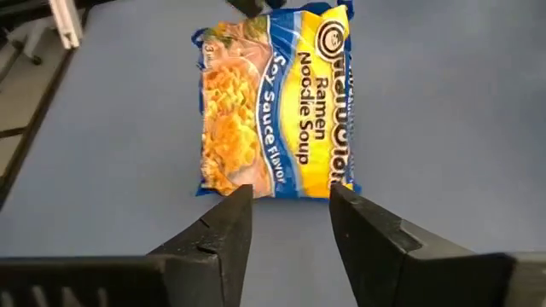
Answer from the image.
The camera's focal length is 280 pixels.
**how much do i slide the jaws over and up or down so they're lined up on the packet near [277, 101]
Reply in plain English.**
To center the packet near [277, 101] on the tool axis, the gripper moves 0.7 cm to the left and 2.6 cm up.

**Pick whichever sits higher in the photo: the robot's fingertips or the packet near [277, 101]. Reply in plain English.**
In the photo, the packet near [277, 101] appears higher than the robot's fingertips.

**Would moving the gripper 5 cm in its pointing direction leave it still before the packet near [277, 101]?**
Yes

